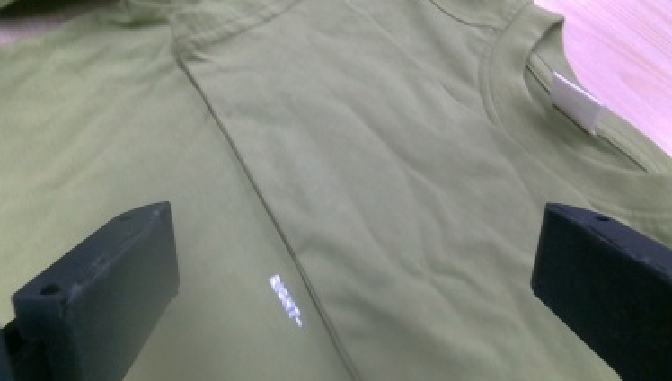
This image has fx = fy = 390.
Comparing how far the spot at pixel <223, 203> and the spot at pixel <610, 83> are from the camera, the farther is the spot at pixel <610, 83>.
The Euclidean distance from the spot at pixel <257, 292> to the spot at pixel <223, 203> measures 4.2 cm.
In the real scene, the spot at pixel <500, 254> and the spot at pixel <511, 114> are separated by 7.5 cm, point to point.
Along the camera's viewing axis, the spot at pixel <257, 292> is 15.5 cm out.
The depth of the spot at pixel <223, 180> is 17.5 cm.
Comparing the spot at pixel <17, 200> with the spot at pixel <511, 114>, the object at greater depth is the spot at pixel <511, 114>.
